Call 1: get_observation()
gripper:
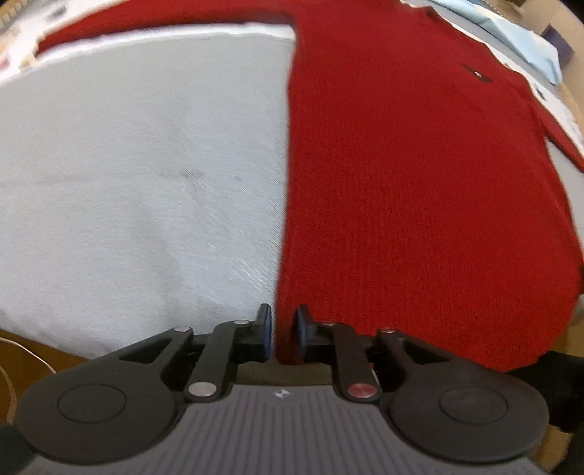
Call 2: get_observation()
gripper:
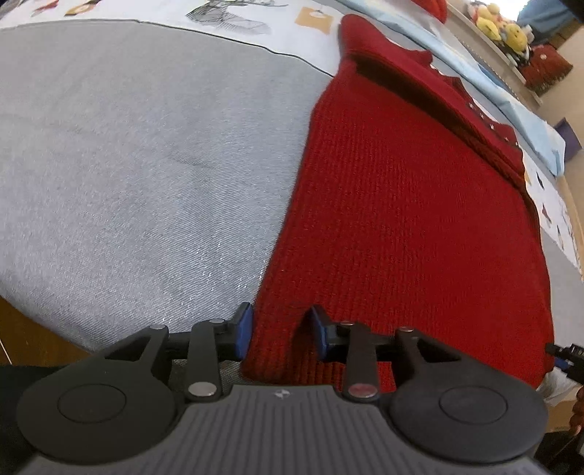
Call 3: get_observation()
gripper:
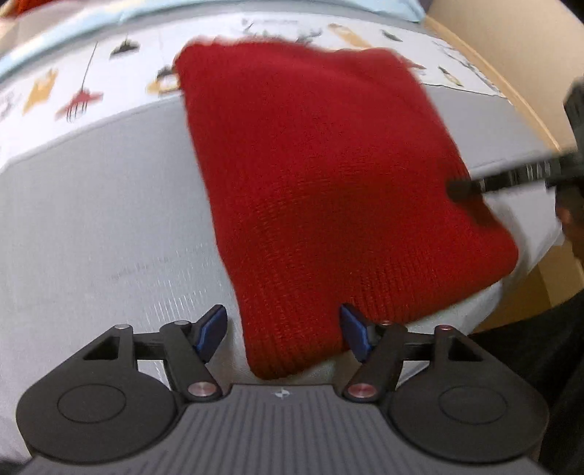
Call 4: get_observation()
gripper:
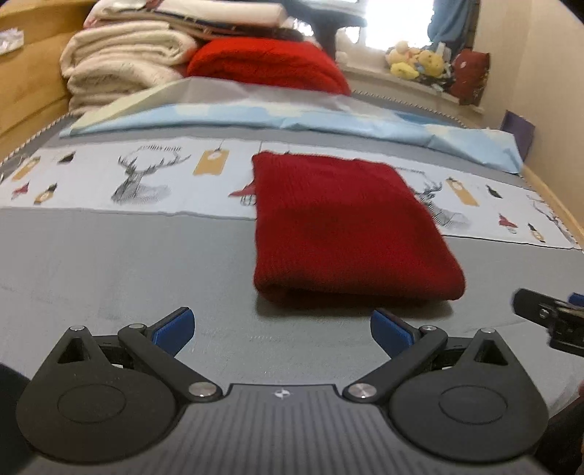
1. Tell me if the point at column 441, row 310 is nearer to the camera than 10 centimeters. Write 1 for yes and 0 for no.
0
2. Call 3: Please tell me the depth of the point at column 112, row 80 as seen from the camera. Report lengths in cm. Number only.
27.9
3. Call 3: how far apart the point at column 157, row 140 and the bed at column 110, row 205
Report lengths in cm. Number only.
8.5
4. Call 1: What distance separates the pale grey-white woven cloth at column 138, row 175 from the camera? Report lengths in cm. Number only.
16.0
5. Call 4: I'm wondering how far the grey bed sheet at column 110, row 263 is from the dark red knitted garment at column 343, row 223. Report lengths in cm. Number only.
31.9
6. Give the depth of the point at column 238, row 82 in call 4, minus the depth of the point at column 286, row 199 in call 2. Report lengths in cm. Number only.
58.1
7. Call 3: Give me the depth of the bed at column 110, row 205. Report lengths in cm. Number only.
20.5
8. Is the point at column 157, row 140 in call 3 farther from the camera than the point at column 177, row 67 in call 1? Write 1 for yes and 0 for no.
1
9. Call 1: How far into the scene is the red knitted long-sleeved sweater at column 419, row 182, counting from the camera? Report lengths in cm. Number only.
17.9
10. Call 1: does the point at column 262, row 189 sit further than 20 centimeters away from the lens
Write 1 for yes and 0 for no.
0
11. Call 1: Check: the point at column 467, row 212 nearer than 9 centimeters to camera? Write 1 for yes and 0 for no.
0
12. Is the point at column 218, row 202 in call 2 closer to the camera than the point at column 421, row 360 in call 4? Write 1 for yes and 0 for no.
0
